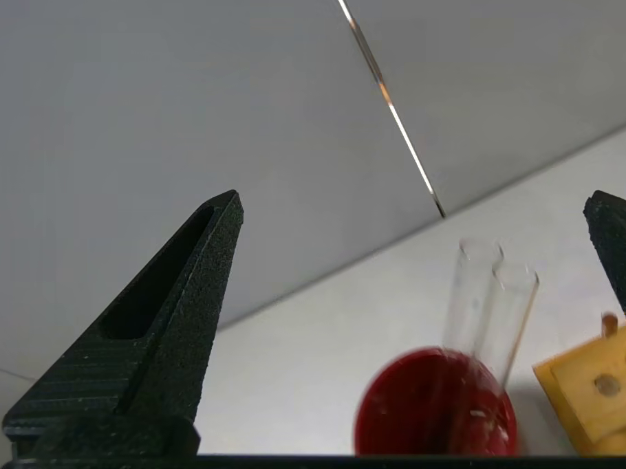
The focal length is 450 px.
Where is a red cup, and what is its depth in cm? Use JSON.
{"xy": [417, 395], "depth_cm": 26.1}
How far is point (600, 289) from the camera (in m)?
0.31
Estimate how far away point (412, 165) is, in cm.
35.2
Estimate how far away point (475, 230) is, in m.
0.39
